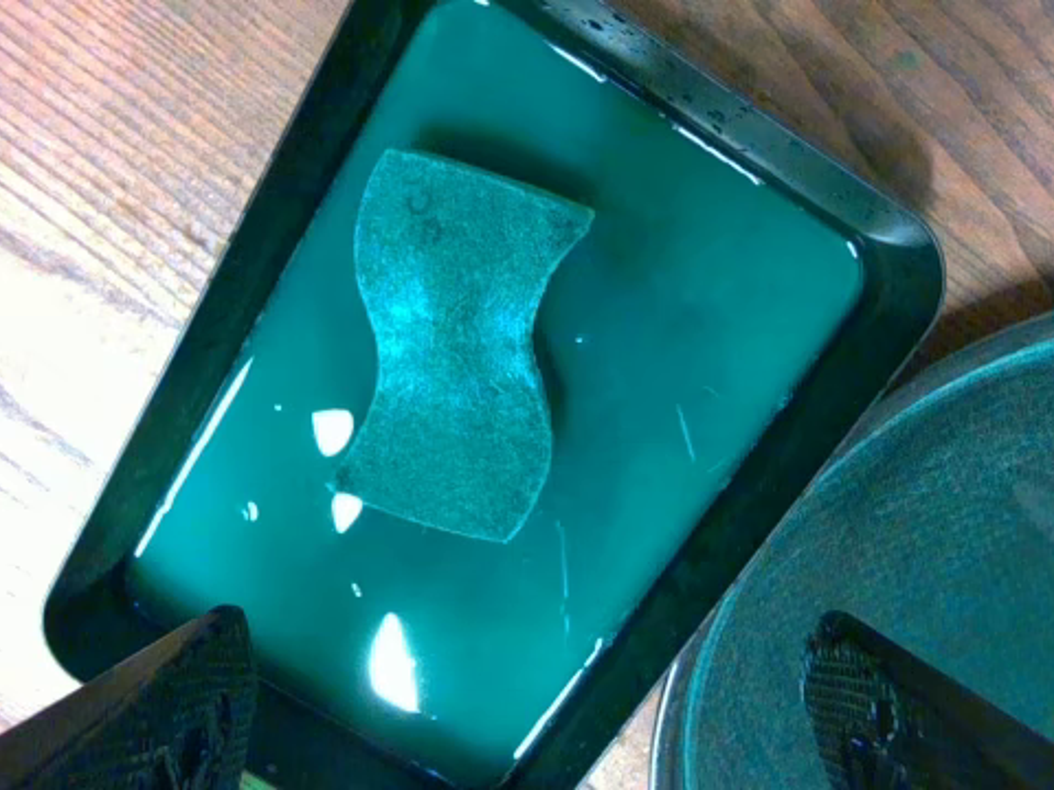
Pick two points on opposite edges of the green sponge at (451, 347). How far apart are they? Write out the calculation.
True size ≈ 11.3 cm
Opposite edges: (421, 523), (483, 171)
Size in the image = √((483 − 421)² + (523 − 171)²) = 357 px
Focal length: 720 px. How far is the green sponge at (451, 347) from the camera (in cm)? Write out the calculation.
Depth = focal length × true size / size in the image = 720 × 11.3 / 357 = 22.8 cm
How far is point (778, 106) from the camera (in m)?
0.232
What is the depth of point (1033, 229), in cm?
23.8
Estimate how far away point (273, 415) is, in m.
0.258
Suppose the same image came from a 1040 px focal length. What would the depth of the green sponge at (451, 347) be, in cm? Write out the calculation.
Depth = focal length × true size / size in the image = 1040 × 11.3 / 357 = 32.9 cm
